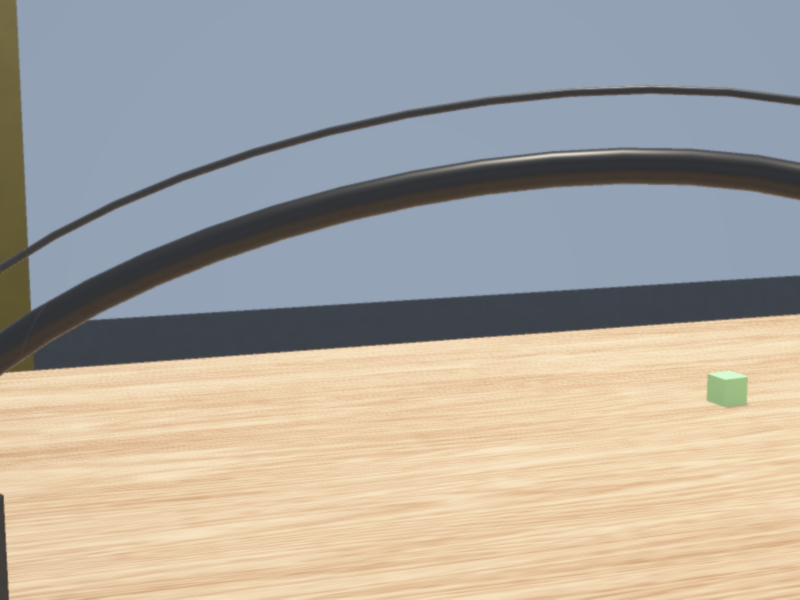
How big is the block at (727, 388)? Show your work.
True size ≈ 2.4 cm
Edges: (707, 388), (746, 389)
Size in the image = sqrt((746 - 707)^2 + (389 - 388)^2) = 39 px
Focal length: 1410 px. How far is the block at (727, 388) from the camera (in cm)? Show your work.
Depth = focal length * true size / size in the image = 1410 * 2.4 / 39 = 86.8 cm
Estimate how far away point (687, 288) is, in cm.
552.8
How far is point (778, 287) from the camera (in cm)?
554.9
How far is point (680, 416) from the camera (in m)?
0.852
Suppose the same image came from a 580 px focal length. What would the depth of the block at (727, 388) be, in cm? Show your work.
Depth = focal length * true size / size in the image = 580 * 2.4 / 39 = 35.7 cm
